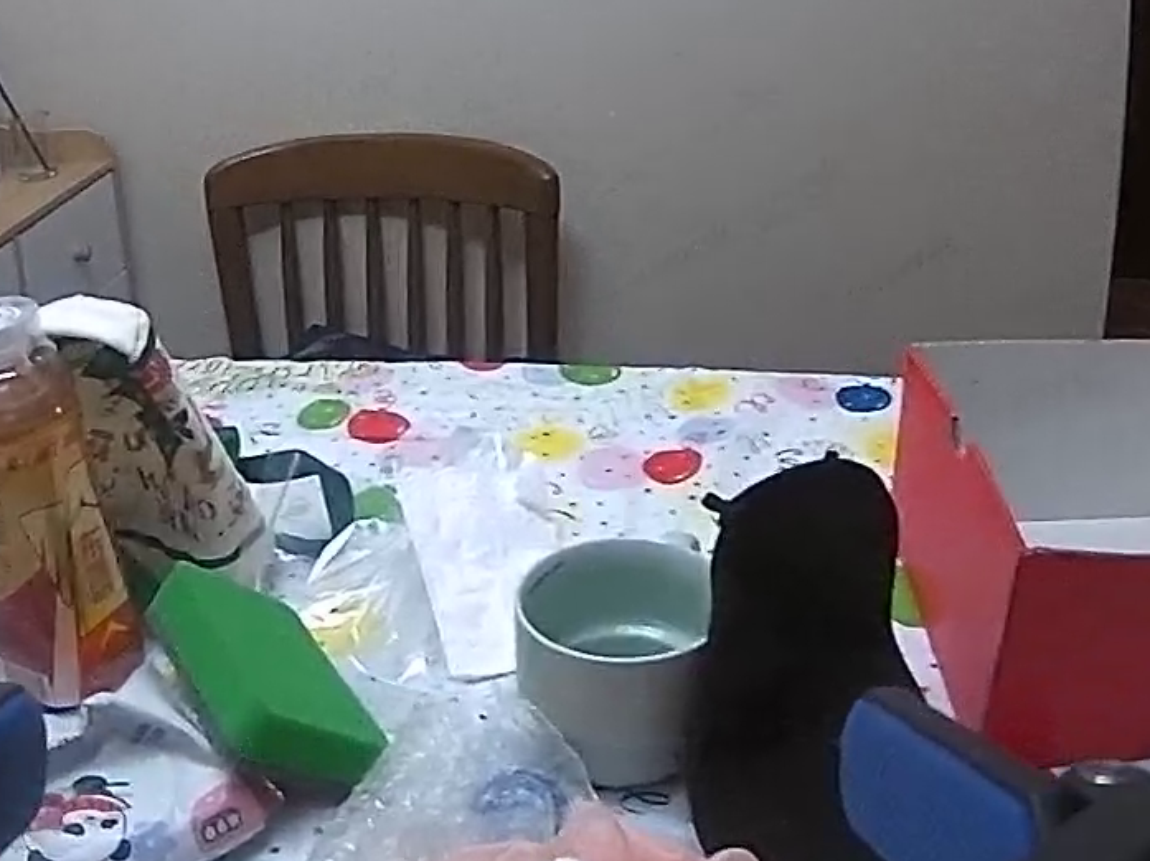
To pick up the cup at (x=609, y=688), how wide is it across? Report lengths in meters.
~0.066m
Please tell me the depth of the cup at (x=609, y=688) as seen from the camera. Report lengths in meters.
~0.427m
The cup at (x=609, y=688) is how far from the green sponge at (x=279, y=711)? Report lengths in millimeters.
~120mm
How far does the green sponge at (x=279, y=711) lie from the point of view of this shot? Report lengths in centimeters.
~43.7cm
